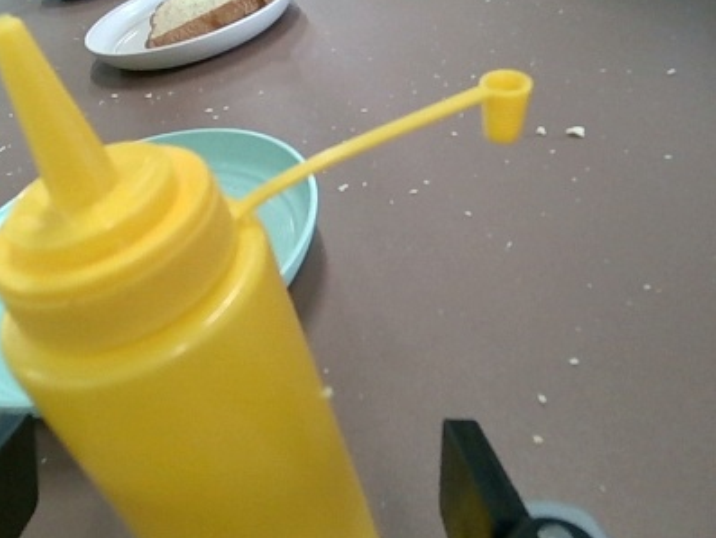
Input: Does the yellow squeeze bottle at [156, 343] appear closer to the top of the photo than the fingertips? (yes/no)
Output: Yes.
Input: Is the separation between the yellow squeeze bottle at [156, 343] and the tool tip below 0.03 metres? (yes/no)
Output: No.
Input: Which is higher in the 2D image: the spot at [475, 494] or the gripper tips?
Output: The gripper tips.
